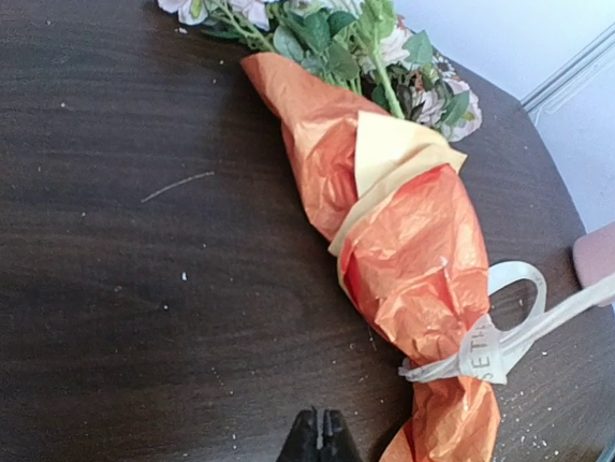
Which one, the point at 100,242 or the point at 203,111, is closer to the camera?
the point at 100,242

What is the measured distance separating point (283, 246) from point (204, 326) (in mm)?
76

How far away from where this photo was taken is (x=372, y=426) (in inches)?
8.17

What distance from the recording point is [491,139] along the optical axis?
0.498 meters

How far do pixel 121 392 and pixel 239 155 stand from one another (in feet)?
0.577

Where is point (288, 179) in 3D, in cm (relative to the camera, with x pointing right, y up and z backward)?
(-1.4, 3.8, -26.7)

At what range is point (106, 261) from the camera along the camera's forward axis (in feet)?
0.589

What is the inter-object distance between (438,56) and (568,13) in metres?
0.335

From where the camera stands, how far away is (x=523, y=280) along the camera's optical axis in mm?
366

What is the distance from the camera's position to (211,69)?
0.284 meters

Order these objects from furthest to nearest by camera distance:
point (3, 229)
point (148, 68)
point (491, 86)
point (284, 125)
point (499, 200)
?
point (491, 86) > point (499, 200) > point (148, 68) > point (284, 125) > point (3, 229)

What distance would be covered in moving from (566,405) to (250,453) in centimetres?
37.3

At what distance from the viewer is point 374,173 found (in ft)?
0.763

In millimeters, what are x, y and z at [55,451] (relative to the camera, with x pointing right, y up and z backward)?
(-123, -105, -123)

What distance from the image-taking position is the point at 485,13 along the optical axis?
509mm

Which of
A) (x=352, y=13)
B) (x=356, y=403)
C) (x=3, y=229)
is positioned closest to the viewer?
(x=3, y=229)

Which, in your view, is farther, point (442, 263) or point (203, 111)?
point (203, 111)

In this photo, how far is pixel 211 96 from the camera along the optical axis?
0.888 feet

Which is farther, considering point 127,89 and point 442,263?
point 127,89

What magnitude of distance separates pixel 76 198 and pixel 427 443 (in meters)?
0.260

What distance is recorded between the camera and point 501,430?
0.835ft

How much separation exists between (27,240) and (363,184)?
0.206 metres

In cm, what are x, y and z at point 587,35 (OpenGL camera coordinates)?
(60.8, 43.1, -54.6)
